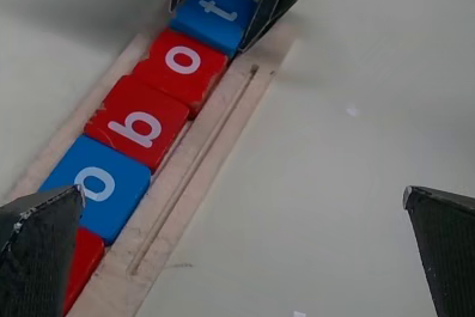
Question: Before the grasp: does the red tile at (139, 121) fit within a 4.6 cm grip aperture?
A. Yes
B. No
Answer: A

